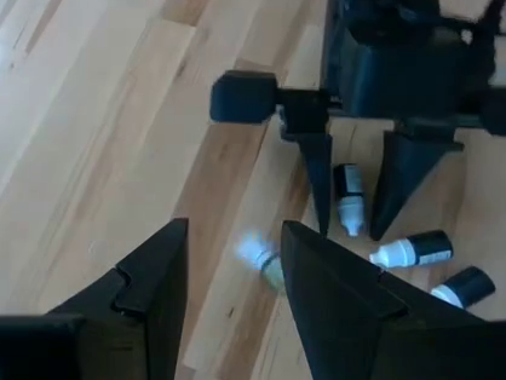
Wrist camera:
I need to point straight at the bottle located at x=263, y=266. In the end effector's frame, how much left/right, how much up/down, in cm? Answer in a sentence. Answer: Move the gripper 2.9 centimetres to the right and 9.8 centimetres down.
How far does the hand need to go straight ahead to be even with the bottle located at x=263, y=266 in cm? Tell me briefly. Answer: 13.5 centimetres more.
